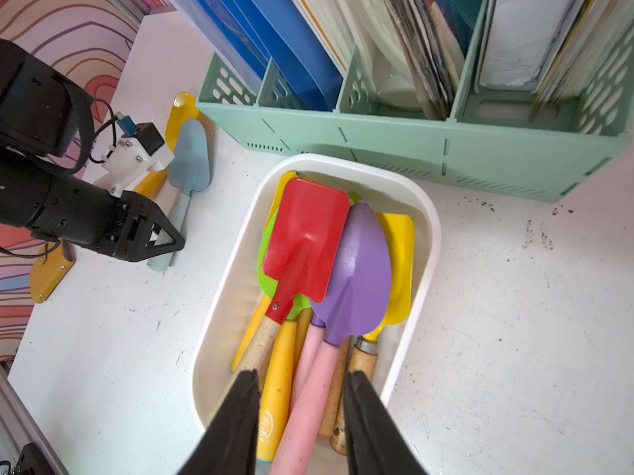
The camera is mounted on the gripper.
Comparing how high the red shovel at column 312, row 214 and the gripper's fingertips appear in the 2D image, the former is higher.
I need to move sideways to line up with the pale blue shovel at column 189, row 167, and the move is 0.168 metres left.
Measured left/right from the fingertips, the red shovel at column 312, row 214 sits 0.004 metres right.
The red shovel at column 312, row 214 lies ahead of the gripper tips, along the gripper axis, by 0.156 metres.
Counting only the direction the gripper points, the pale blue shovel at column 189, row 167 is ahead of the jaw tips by 0.318 metres.
